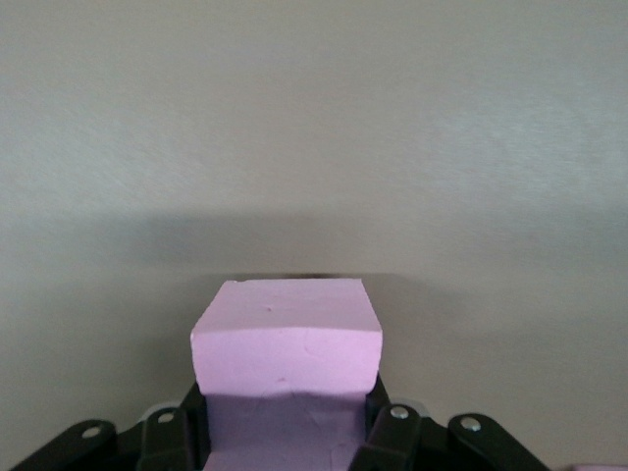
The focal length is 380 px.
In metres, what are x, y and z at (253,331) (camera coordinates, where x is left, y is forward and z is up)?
(0.019, 0.117, -0.029)

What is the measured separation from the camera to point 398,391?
21.5 cm

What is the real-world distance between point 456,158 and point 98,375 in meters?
0.248

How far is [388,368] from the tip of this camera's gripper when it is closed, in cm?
7.3

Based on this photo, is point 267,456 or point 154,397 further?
point 154,397

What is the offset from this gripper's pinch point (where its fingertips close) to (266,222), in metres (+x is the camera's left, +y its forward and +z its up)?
(0.017, 0.048, 0.068)

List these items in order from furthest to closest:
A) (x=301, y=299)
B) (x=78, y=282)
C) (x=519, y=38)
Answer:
1. (x=78, y=282)
2. (x=519, y=38)
3. (x=301, y=299)

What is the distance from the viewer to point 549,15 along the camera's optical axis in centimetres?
18.4

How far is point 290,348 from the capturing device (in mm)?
119

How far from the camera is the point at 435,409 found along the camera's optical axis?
0.213 m

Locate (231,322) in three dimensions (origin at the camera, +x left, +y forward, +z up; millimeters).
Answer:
(28, 124, -28)

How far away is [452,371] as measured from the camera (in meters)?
0.210

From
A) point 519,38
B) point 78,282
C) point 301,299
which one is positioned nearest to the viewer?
point 301,299

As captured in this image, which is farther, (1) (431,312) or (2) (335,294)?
(1) (431,312)

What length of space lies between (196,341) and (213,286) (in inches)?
4.09

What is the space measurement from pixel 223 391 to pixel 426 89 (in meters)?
0.169

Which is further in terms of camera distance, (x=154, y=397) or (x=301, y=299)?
(x=154, y=397)

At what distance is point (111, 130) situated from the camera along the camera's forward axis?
216 millimetres

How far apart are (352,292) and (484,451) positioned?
0.075 m

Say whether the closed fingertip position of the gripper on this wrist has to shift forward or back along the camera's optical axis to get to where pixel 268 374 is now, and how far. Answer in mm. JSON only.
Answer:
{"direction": "back", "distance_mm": 43}

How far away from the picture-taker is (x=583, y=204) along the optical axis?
7.57 inches

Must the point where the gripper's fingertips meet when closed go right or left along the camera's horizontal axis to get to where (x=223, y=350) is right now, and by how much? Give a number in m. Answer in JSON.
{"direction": "left", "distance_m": 0.018}

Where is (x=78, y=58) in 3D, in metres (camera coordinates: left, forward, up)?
(0.135, 0.213, 0.101)

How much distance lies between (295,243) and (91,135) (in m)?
0.134

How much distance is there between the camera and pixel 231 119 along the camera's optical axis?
208 millimetres

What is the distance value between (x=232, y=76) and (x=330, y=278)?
0.123 m

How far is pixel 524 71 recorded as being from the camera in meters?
0.188
